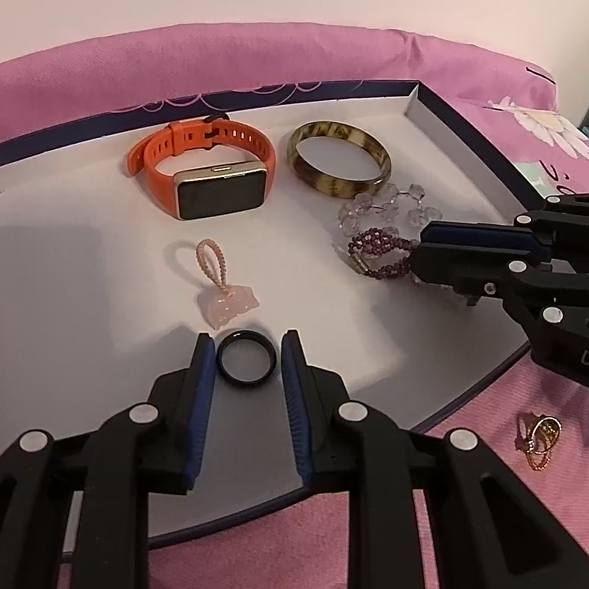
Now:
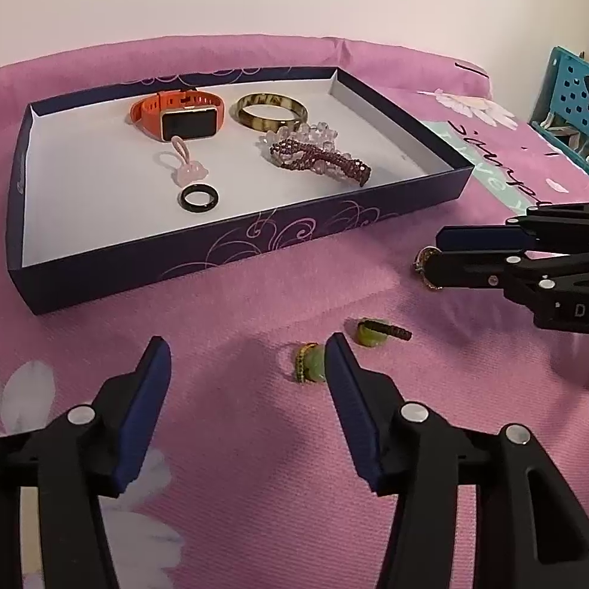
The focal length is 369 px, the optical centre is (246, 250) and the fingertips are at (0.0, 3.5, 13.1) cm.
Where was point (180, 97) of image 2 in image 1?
[204, 130]
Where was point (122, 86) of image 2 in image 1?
[116, 115]
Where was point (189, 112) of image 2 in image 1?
[222, 178]
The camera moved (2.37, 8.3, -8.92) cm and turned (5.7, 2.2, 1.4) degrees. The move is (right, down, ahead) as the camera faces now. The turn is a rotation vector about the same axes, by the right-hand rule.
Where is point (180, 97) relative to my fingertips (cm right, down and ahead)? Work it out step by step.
In image 1: (204, 130)
Lens distortion: too large to triangulate
Estimated depth: about 28.8 cm
Right of the camera: about -5.5 cm
Down from the camera: about -12.9 cm
Offset = (right, down, depth) - fingertips = (-5.5, -12.9, 28.8) - (0.0, 3.5, 13.1) = (-5.5, -16.4, 15.7) cm
Would closing now pinch that exact spot? no
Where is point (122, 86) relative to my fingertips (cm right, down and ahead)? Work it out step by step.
In image 1: (116, 115)
Lens distortion: too large to triangulate
Estimated depth: about 26.9 cm
Right of the camera: about -10.2 cm
Down from the camera: about -13.5 cm
Offset = (right, down, depth) - fingertips = (-10.2, -13.5, 26.9) - (0.0, 3.5, 13.1) = (-10.2, -17.0, 13.8) cm
Would closing now pinch that exact spot? no
